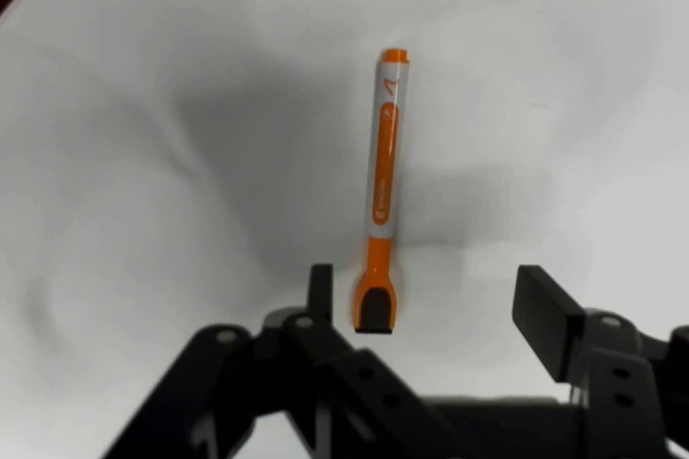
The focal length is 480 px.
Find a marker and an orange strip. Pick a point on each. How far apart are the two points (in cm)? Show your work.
Marker: at (384, 157), depth ≈ 19.2 cm
Orange strip: at (382, 187), depth ≈ 19.6 cm
Gap in the image plane ≈ 1.2 cm
Depth gap = 19.6 - 19.2 = 0.4 cm
Total distance = √(gap in the image plane² + depth gap²) = √(1.2² + 0.4²) = 1.3 cm
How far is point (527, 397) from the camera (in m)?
0.24
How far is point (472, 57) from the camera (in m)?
0.19
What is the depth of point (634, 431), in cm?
7.7
